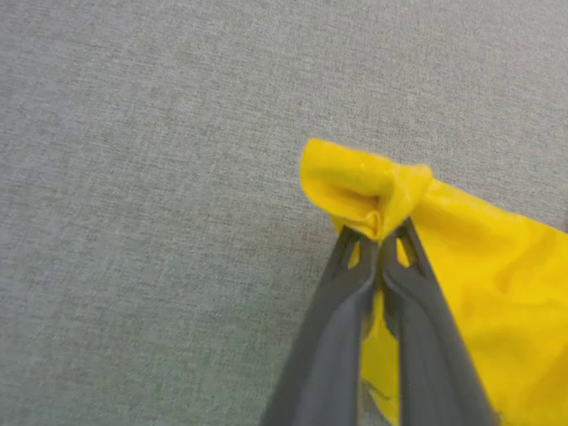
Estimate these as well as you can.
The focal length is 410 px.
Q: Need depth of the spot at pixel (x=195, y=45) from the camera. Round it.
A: 7 inches.
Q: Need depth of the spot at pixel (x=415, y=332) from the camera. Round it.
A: 3 inches.
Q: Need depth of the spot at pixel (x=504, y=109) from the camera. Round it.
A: 8 inches.
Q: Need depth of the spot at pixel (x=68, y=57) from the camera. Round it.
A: 7 inches.
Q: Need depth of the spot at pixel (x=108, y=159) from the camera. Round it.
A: 6 inches.
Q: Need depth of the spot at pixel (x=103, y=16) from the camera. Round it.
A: 7 inches.
